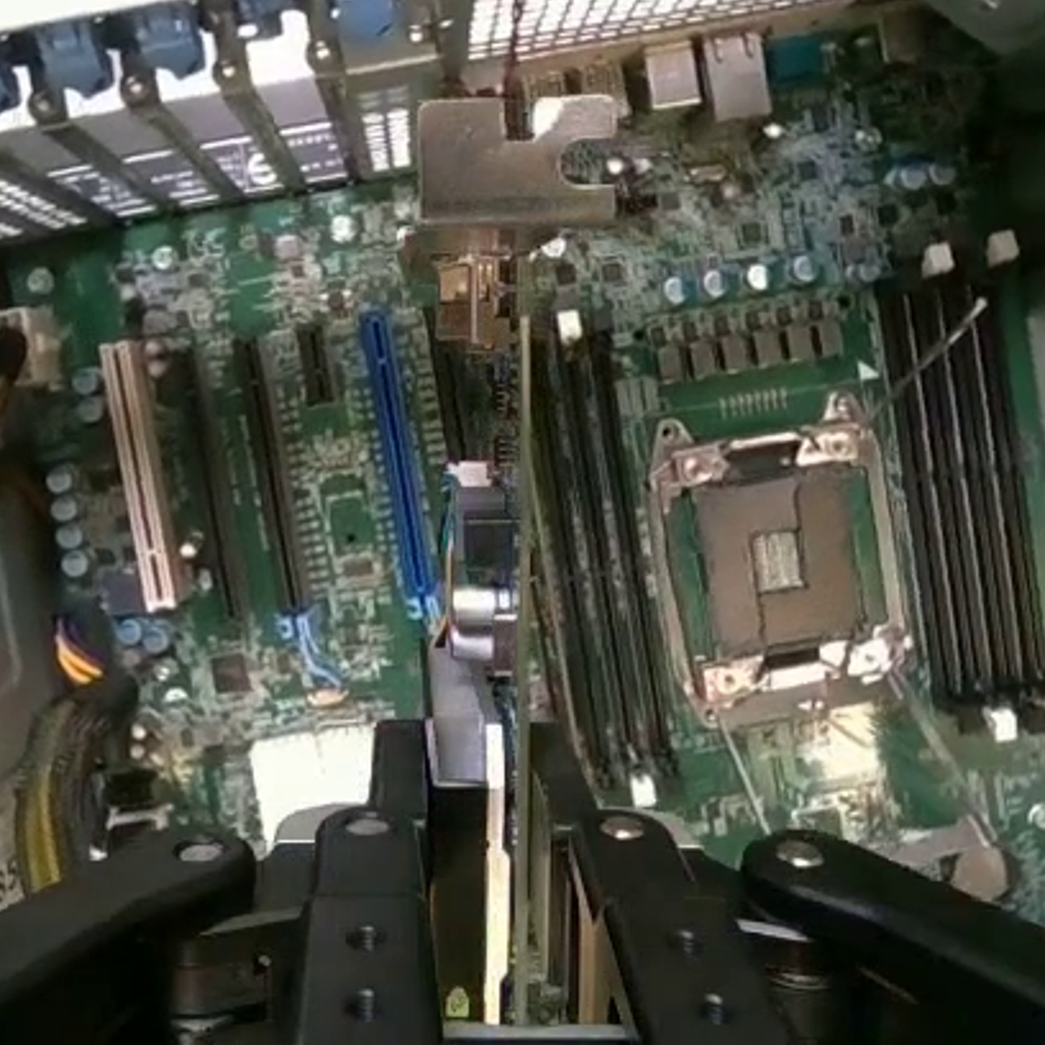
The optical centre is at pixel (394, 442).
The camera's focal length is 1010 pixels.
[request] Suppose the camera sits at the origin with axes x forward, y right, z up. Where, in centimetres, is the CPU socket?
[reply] 32.4, 12.2, -3.7
